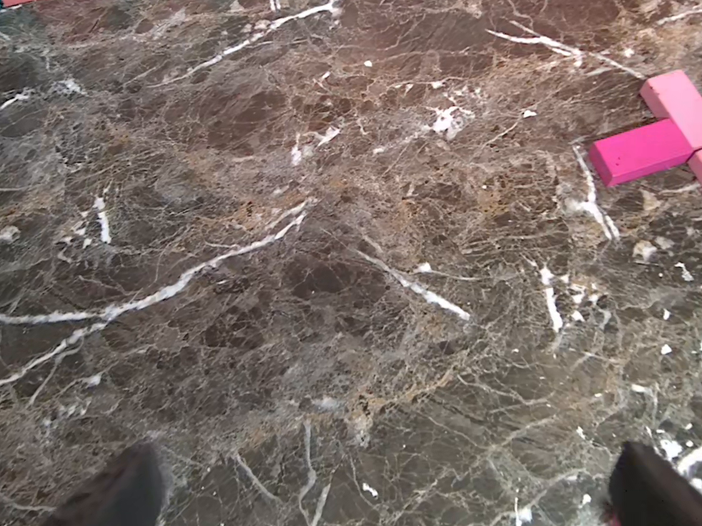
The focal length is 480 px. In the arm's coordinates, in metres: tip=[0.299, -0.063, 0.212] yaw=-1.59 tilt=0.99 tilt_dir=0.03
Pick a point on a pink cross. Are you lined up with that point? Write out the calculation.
Pink cross: pixel (698, 130)
Where the gripper would land, going straight down: (410, 482)
Error right in the image ≈ 0.208 m
Error up in the image ≈ 0.200 m
Image right, in the arm's axes = (cos(yaw), sin(yaw)) = (cos(-1.59), sin(-1.59)) = (-0.019, -1.000)
Image up, in the arm's axes = (-sin(yaw), cos(yaw)) = (1.000, -0.019)
Move = error right × image right + error up × image up = 0.208 × (-0.019, -1.000) + 0.200 × (1.000, -0.019) = (0.196, -0.212) m
Goal = tip + move = (0.299, -0.063) + (0.196, -0.212) = (0.495, -0.275) m
Distance to move = √(0.196² + (-0.212)²) = 0.289 m
Lined up (within 0.02 m)? 0.289 ≥ 0.02, so no
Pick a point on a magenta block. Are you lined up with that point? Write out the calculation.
Magenta block: pixel (650, 148)
Where the gripper would land, going straight down: (410, 482)
Error right in the image ≈ 0.172 m
Error up in the image ≈ 0.188 m
Image right, in the arm's axes = (cos(yaw), sin(yaw)) = (cos(-1.59), sin(-1.59)) = (-0.019, -1.000)
Image up, in the arm's axes = (-sin(yaw), cos(yaw)) = (1.000, -0.019)
Move = error right × image right + error up × image up = 0.172 × (-0.019, -1.000) + 0.188 × (1.000, -0.019) = (0.185, -0.176) m
Goal = tip + move = (0.299, -0.063) + (0.185, -0.176) = (0.484, -0.239) m
Distance to move = √(0.185² + (-0.176)²) = 0.255 m
Lined up (within 0.02 m)? 0.255 ≥ 0.02, so no
